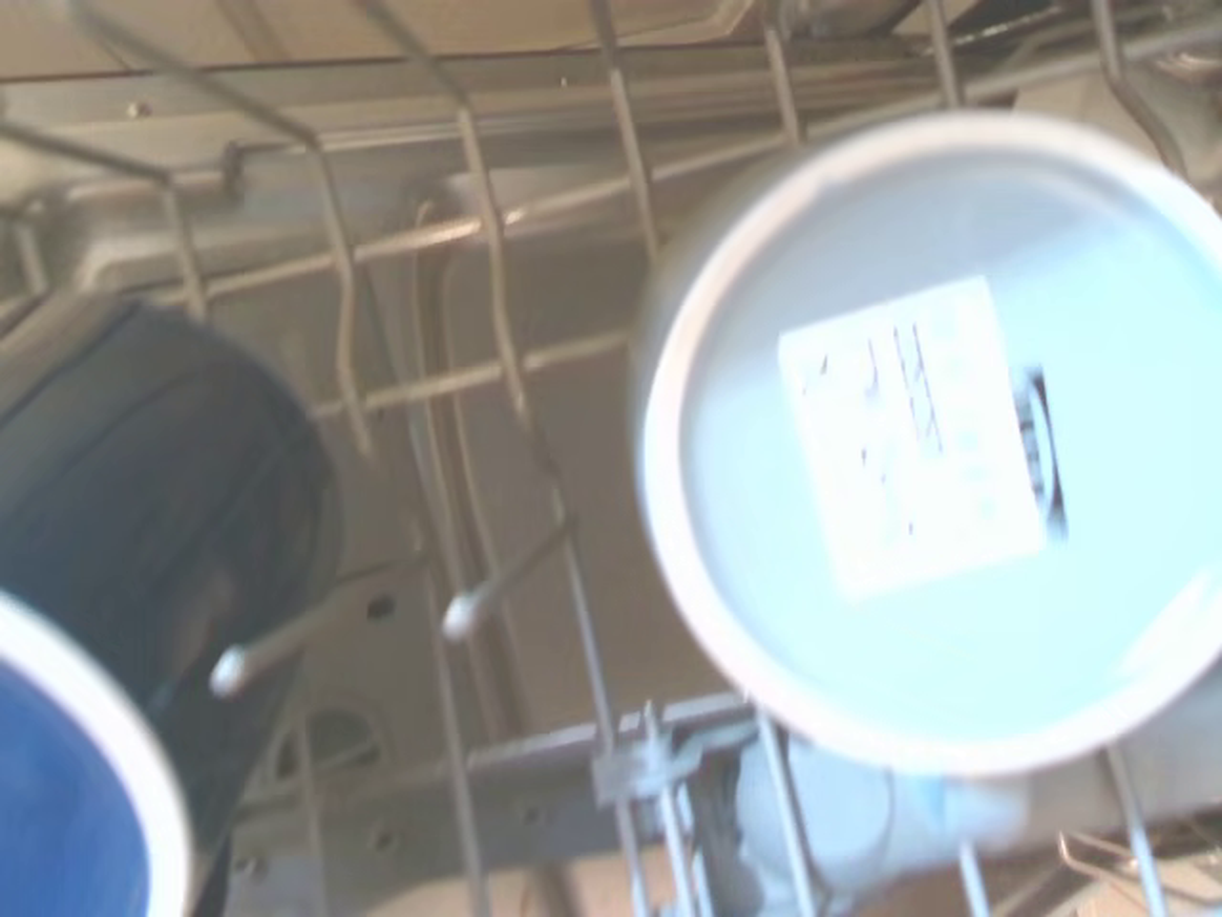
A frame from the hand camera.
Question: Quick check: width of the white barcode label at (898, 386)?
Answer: about 2.6 centimetres

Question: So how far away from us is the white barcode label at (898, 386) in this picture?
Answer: about 14.5 centimetres

